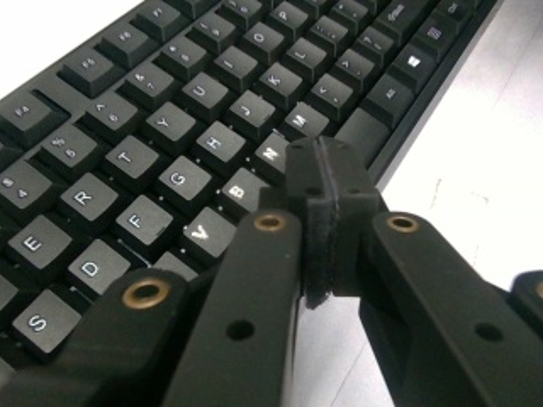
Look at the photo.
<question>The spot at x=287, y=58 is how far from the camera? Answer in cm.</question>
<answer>15.2 cm.</answer>
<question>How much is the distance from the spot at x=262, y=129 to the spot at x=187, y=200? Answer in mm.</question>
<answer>39 mm.</answer>
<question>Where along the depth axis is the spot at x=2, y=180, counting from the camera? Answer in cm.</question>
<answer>12.0 cm.</answer>
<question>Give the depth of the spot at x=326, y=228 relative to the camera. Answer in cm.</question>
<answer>8.5 cm.</answer>
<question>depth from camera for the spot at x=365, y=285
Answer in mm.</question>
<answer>83 mm.</answer>
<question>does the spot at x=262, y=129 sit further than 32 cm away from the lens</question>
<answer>No.</answer>
